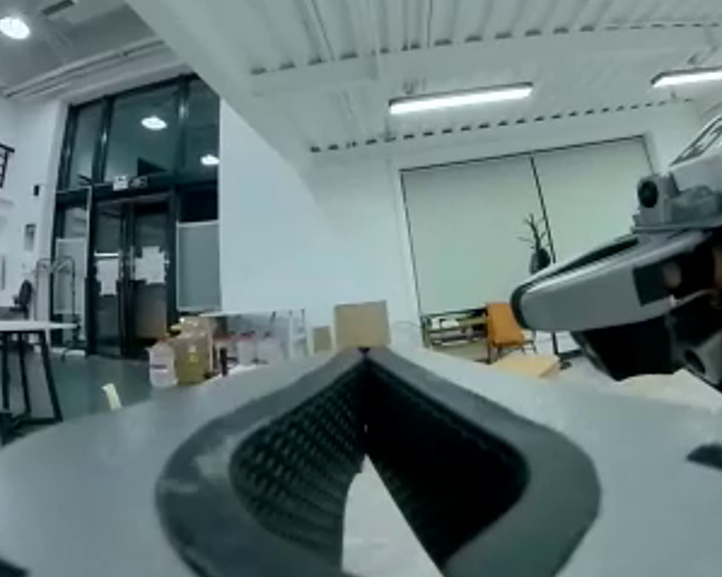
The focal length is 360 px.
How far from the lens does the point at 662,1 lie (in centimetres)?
172.4

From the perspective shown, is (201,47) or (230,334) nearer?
(201,47)

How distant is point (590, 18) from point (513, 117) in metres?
1.866

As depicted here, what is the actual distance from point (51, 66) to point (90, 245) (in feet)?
11.400

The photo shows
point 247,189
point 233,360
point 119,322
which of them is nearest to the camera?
point 233,360

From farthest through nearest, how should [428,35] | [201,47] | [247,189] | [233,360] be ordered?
1. [247,189]
2. [233,360]
3. [428,35]
4. [201,47]

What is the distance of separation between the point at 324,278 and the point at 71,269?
14.487 feet

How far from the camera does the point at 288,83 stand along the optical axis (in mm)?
2445

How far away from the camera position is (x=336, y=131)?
12.567 ft

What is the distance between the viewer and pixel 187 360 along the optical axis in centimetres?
396.2

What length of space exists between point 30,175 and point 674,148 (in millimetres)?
10635

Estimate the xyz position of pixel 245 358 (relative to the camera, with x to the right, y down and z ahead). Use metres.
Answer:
(-1.259, 0.807, 4.073)

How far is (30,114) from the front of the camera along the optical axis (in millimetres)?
5006

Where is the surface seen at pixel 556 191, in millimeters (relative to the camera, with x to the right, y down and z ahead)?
(2582, -1140, 4342)

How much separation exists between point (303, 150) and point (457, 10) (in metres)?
2.608

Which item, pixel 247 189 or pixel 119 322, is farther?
pixel 119 322

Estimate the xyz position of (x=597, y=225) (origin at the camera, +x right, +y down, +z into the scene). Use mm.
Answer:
(3130, -661, 4328)

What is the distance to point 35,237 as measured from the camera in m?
5.065

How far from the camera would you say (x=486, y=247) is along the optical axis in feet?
14.725

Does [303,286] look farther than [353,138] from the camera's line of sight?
Yes

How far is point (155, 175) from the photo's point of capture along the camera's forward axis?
5065 millimetres

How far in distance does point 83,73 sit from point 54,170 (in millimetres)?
1834

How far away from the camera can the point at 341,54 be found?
7.538 feet
